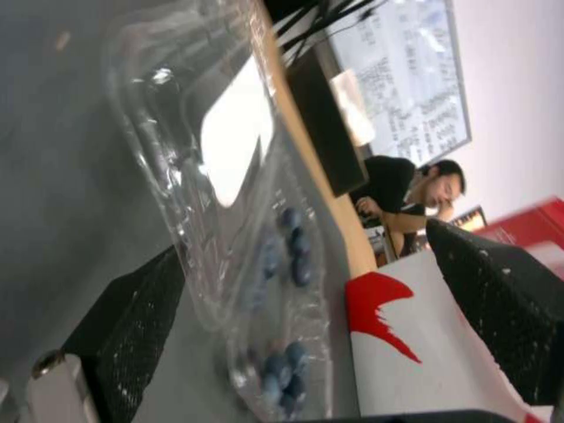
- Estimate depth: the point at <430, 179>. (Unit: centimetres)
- 170.3 centimetres
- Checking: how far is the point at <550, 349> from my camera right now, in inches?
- 2.6 inches
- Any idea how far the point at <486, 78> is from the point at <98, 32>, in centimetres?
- 292.4 centimetres
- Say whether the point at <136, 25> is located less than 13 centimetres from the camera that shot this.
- no
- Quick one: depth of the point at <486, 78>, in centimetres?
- 234.3 centimetres
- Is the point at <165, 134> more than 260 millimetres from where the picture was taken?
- no
